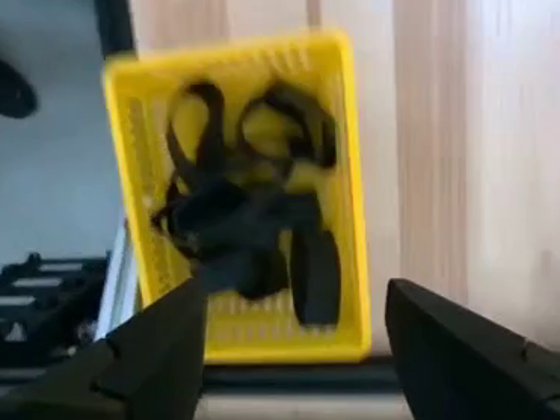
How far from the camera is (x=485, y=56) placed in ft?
0.85

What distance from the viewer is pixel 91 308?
0.41 meters

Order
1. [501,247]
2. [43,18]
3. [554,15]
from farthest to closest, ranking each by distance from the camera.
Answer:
[43,18]
[501,247]
[554,15]

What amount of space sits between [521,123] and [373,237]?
9.9 centimetres

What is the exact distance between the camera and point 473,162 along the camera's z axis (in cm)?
27.3

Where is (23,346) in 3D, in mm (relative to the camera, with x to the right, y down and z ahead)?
(-182, 97, 335)

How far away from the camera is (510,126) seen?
266 millimetres

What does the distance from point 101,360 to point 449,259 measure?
0.25 m

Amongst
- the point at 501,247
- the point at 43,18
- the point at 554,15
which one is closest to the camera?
the point at 554,15

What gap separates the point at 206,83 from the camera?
256 mm

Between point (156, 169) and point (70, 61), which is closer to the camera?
point (156, 169)

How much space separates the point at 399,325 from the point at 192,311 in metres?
0.04

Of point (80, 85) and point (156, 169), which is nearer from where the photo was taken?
point (156, 169)

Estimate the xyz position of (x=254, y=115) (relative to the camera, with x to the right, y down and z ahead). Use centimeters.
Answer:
(-1.4, -5.2, 27.0)

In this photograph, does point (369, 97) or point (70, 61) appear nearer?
point (369, 97)

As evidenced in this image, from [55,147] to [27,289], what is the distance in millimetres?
814

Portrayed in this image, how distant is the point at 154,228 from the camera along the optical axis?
24.6cm

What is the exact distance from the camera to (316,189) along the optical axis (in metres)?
0.28

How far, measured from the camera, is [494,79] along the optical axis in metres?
0.26

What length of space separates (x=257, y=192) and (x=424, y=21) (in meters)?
0.12

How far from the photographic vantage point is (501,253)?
0.28 m

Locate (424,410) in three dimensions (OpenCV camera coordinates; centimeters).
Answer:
(2.6, 3.6, 8.8)
